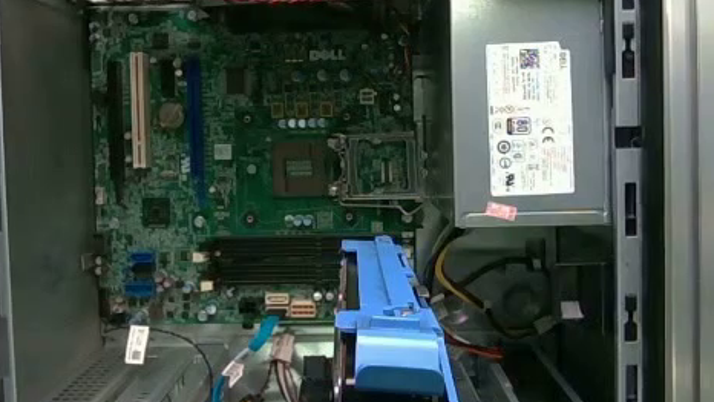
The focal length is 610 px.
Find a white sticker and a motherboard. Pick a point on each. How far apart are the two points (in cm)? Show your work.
White sticker: pixel (527, 74), depth ≈ 30.8 cm
Motherboard: pixel (256, 143), depth ≈ 45.7 cm
Difference in the image plane ≈ 16.3 cm
Depth difference = 45.7 − 30.8 = 14.9 cm
Total distance = √(difference in the image plane² + depth difference²) = √(16.3² + 14.9²) = 22.1 cm
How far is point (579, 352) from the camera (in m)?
0.36
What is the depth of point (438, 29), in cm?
34.8
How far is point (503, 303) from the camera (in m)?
0.46
